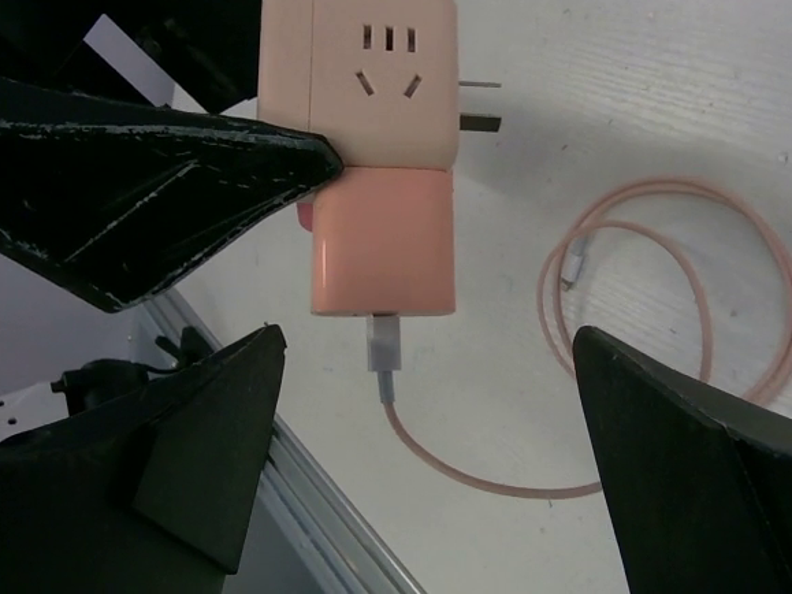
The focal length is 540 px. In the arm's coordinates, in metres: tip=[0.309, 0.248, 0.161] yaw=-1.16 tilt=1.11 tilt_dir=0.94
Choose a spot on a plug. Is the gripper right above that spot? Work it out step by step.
Plug: at (382, 238)
Going straight down, the gripper lands at: (651, 314)
Error right in the picture: about -0.011 m
Error up in the picture: about 0.028 m
Picture right, in the arm's axes = (cos(yaw), sin(yaw)) = (cos(-1.16), sin(-1.16)) = (0.399, -0.917)
Picture up, in the arm's axes = (-sin(yaw), cos(yaw)) = (0.917, 0.399)
Move = error right * picture right + error up * picture up = -0.011 * (0.399, -0.917) + 0.028 * (0.917, 0.399) = (0.021, 0.021) m
Target = tip + move = (0.309, 0.248) + (0.021, 0.021) = (0.330, 0.269) m
Length of the move = sqrt(0.021^2 + 0.021^2) = 0.030 m
Lined up (within 0.02 m)? 0.030 >= 0.02, so no
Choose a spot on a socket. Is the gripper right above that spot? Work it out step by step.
Socket: at (361, 67)
Going straight down, the gripper lands at: (651, 314)
Error right in the picture: about -0.012 m
Error up in the picture: about 0.075 m
Picture right, in the arm's axes = (cos(yaw), sin(yaw)) = (cos(-1.16), sin(-1.16)) = (0.399, -0.917)
Picture up, in the arm's axes = (-sin(yaw), cos(yaw)) = (0.917, 0.399)
Move = error right * picture right + error up * picture up = -0.012 * (0.399, -0.917) + 0.075 * (0.917, 0.399) = (0.064, 0.041) m
Target = tip + move = (0.309, 0.248) + (0.064, 0.041) = (0.373, 0.289) m
Length of the move = sqrt(0.064^2 + 0.041^2) = 0.076 m
Lined up (within 0.02 m)? 0.076 >= 0.02, so no
